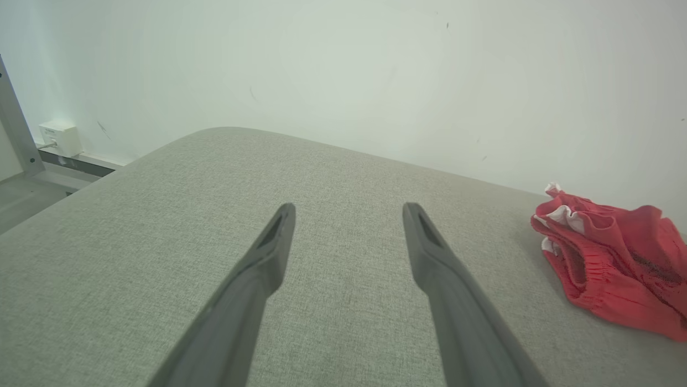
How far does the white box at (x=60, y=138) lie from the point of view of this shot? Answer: It's about 0.766 metres away.
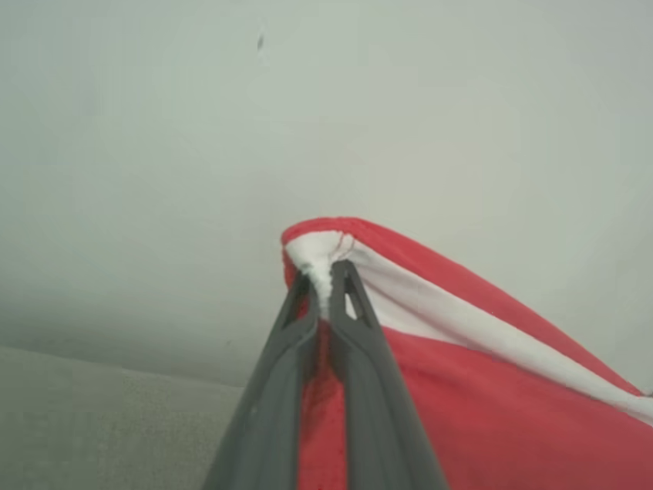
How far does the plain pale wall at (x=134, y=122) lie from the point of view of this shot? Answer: It's about 0.300 metres away.
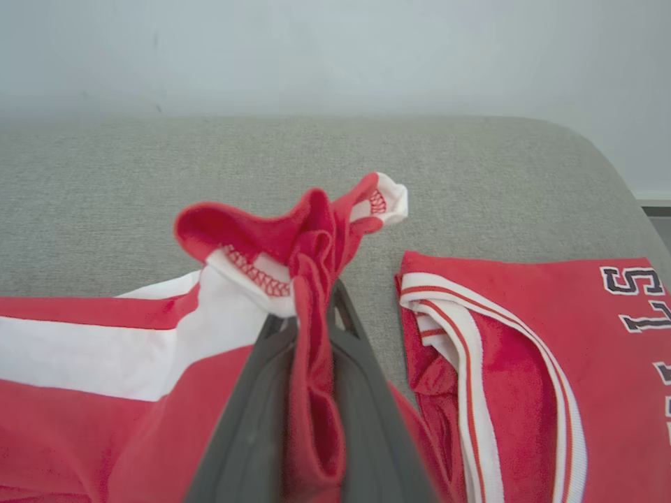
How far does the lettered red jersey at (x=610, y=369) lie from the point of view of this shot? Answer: It's about 0.193 metres away.
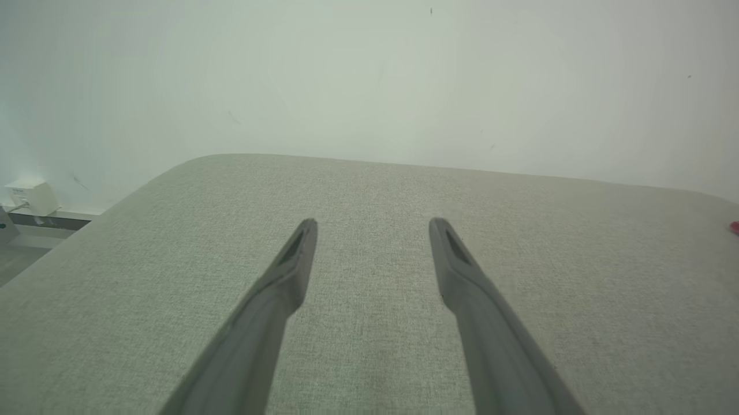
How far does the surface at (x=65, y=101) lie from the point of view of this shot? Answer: It's about 0.604 metres away.
